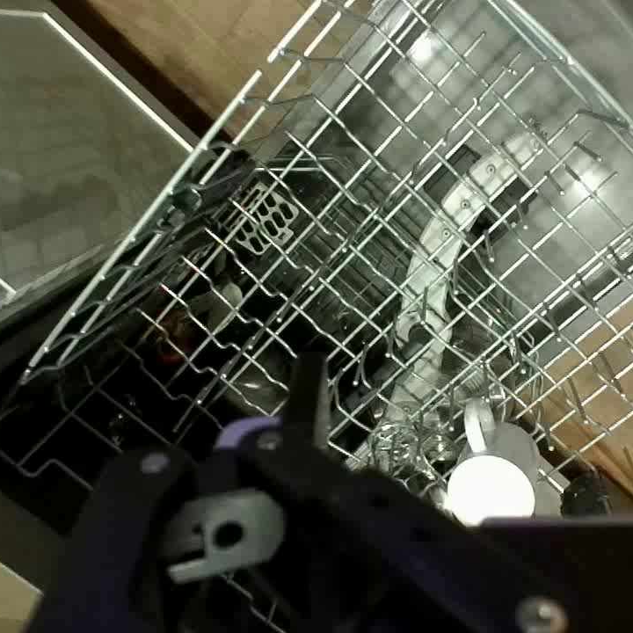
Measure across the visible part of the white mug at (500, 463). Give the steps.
Actual size ≈ 7.3 cm
Edges: (460, 460), (537, 467)
Size in the image = √((537 − 460)² + (467 − 460)²) = 77 px
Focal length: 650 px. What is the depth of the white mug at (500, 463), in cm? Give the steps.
Depth = focal length × actual size / size in the image = 650 × 7.3 / 77 = 61.6 cm
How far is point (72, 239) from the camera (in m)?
0.67
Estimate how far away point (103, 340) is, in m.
0.64
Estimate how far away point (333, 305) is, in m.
0.67
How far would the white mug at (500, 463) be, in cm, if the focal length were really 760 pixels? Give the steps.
Depth = focal length × actual size / size in the image = 760 × 7.3 / 77 = 72.1 cm
